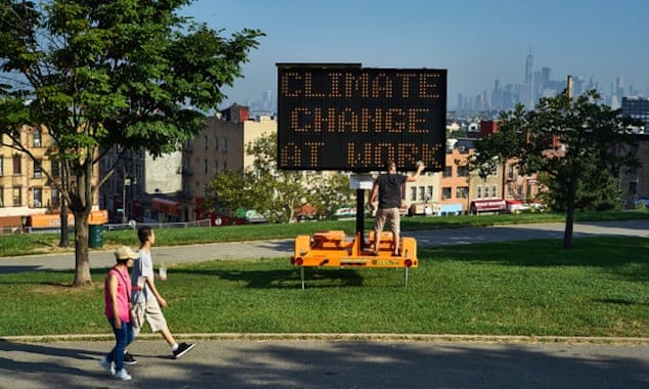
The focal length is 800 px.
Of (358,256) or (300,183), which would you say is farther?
(300,183)

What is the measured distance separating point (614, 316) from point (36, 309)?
31.7 ft

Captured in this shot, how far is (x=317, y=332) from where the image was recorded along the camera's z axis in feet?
38.4

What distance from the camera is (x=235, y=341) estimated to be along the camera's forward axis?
11.4 metres

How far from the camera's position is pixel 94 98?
14648mm

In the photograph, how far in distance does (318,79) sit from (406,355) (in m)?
6.90

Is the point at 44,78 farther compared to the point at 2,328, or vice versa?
the point at 44,78

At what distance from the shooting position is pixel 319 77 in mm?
15836

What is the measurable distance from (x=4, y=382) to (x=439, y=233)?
23.6m

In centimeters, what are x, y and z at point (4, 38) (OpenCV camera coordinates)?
(-603, -294, 1500)

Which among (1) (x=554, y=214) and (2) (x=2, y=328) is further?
(1) (x=554, y=214)

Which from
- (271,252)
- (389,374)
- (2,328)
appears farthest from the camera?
(271,252)

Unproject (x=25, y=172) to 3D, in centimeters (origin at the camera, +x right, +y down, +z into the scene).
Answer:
(-2616, -192, 6956)

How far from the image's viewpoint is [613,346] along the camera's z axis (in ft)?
36.9

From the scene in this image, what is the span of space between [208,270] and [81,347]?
871cm

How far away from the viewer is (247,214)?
69.2 m

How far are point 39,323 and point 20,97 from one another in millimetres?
5526

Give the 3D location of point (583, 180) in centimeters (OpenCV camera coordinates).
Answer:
(835, -44, 2562)

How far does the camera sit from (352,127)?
15.8m

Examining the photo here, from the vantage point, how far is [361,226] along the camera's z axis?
1620 centimetres

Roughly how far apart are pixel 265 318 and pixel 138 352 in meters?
2.30

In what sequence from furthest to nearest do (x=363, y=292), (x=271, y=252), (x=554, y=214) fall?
(x=554, y=214)
(x=271, y=252)
(x=363, y=292)

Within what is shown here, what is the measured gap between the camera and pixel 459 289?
15.0 meters
